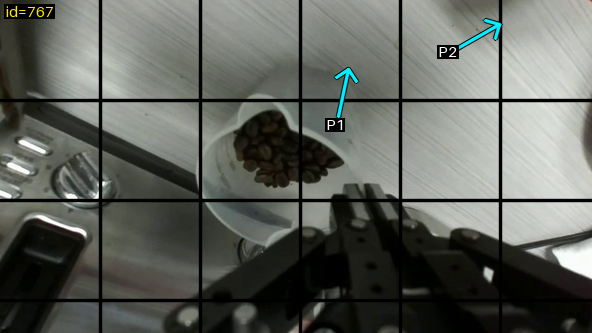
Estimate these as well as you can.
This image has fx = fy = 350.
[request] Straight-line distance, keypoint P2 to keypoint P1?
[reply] 9.2 centimeters
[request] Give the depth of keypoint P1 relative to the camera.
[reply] 22.5 centimeters
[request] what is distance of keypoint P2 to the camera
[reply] 21.2 centimeters
